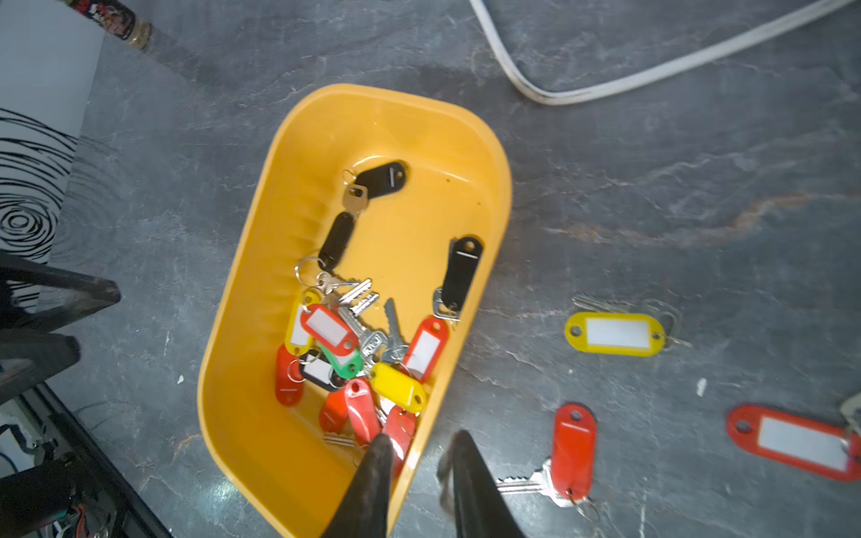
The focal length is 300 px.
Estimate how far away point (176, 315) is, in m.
0.33
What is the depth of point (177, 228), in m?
0.34
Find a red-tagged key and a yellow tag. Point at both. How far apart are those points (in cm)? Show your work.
Red-tagged key: at (324, 323), depth ~ 23.3 cm
Yellow tag: at (596, 331), depth ~ 17.6 cm
Difference across the image ~ 17.8 cm
Depth difference = 23.3 - 17.6 = 5.7 cm
Straight-line distance = sqrt(difference across the image**2 + depth difference**2) = sqrt(17.8**2 + 5.7**2) = 18.7 cm
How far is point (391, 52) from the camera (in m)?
0.25
